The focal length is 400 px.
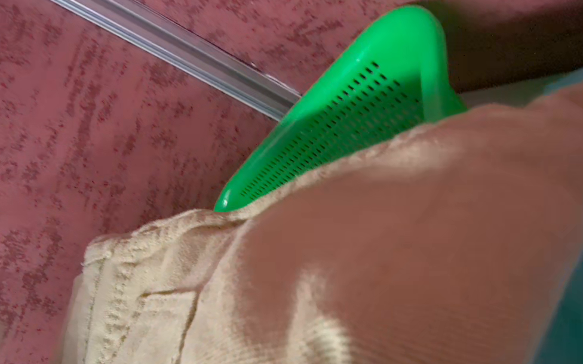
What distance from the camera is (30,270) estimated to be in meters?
0.465

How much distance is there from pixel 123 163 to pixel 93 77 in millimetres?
99

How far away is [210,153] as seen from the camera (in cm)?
56.4

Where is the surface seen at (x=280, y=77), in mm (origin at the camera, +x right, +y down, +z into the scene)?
(-14, -118, 516)

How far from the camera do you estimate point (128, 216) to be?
515mm

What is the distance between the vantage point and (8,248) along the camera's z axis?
1.494ft

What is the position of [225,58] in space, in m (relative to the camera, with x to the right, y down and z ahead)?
(-0.080, -0.136, 0.505)

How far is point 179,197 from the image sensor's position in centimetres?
54.5

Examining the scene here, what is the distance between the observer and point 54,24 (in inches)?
18.82

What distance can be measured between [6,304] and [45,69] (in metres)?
0.258

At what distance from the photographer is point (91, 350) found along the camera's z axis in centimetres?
28.5

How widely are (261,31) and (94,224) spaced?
0.296 meters

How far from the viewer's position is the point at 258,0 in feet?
1.176

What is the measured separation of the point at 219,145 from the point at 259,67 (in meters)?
0.119

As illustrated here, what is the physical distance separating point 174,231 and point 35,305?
29.7 cm

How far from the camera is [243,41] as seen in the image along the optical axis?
0.454m

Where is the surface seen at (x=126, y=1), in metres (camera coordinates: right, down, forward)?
(-0.181, -0.182, 0.465)
